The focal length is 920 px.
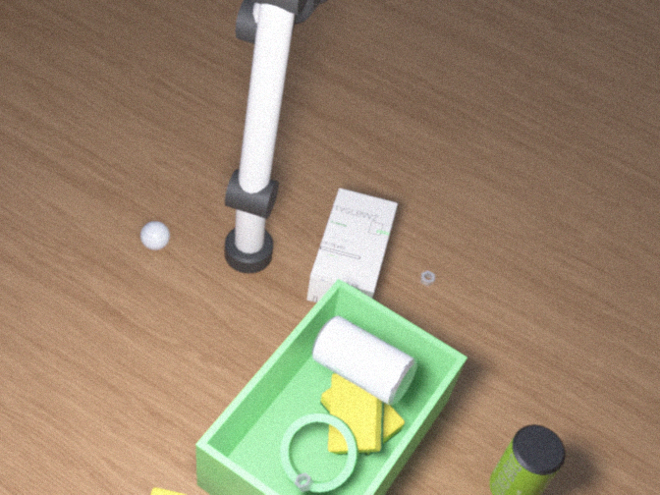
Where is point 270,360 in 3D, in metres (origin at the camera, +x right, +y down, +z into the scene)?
(-0.074, 0.141, 1.142)

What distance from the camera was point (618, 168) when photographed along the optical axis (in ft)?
5.180

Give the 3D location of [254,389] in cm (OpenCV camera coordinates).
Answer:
(-9.2, 17.5, 112.7)

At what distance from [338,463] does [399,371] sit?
16.8 cm

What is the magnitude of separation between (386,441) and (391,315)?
0.168 metres

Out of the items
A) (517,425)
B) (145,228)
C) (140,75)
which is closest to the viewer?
(517,425)

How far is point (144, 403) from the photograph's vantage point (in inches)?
48.07

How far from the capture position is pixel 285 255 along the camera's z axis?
4.566ft

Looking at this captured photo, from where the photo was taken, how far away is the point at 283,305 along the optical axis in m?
1.337

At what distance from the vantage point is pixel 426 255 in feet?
4.659

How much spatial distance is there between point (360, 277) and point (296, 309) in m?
0.110

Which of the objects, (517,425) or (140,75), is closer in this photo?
(517,425)

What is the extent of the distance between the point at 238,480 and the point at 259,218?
38.4cm

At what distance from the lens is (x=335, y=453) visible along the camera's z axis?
1.186 metres

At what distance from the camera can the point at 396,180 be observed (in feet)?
4.949

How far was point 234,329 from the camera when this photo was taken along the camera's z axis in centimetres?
130.4

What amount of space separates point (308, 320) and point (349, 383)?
0.101 meters

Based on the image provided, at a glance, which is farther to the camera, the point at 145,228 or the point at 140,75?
the point at 140,75

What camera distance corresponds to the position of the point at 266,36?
3.572 feet

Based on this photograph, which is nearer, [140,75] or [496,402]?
[496,402]

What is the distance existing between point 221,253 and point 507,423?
48.5 centimetres

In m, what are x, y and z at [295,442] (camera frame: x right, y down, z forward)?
(-0.046, 0.257, 1.206)

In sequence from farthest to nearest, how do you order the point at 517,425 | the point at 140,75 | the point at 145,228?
the point at 140,75 → the point at 145,228 → the point at 517,425
